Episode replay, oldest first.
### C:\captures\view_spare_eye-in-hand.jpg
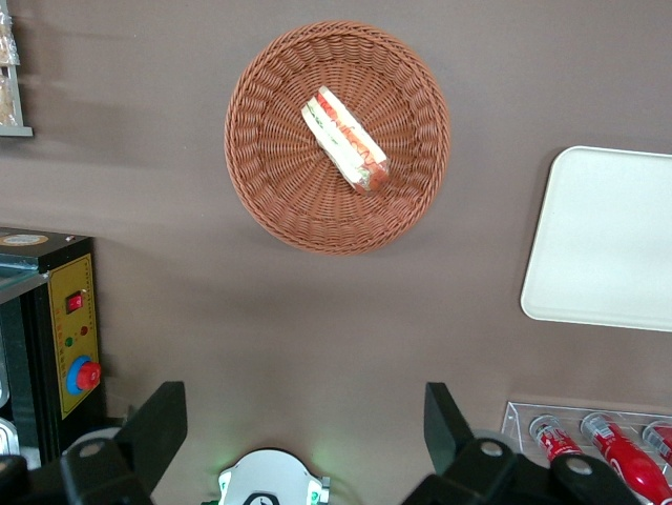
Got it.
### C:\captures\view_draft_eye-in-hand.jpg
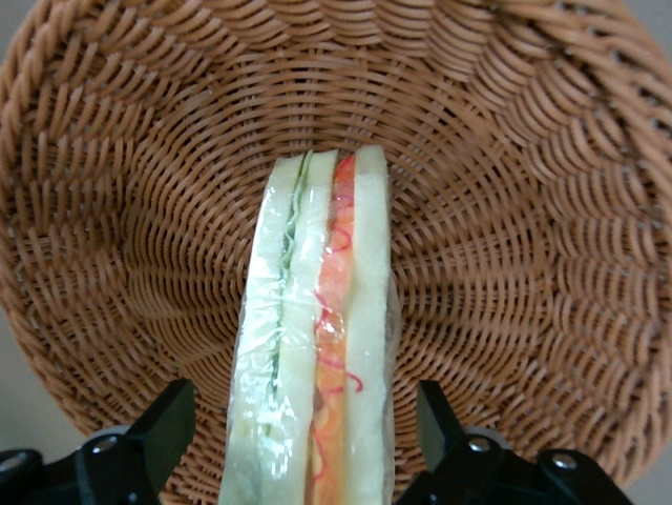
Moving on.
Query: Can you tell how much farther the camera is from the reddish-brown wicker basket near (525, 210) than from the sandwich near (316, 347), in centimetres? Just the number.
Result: 4.5
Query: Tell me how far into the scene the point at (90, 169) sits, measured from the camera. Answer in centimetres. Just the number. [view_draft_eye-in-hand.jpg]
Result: 19.0
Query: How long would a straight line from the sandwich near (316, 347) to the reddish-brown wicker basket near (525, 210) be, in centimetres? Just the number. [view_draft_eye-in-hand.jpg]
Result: 11.1
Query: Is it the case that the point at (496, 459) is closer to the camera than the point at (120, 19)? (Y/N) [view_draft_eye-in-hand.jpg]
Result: Y
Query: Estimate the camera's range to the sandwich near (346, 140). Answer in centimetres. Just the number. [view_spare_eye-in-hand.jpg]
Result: 49.1
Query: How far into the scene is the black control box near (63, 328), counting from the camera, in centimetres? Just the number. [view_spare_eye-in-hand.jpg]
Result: 57.6
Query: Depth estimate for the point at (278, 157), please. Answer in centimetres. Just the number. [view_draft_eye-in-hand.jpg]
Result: 18.6
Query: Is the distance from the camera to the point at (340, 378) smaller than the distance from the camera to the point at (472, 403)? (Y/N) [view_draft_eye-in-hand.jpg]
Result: Y
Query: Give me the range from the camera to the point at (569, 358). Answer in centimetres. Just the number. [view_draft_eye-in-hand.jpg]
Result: 18.3
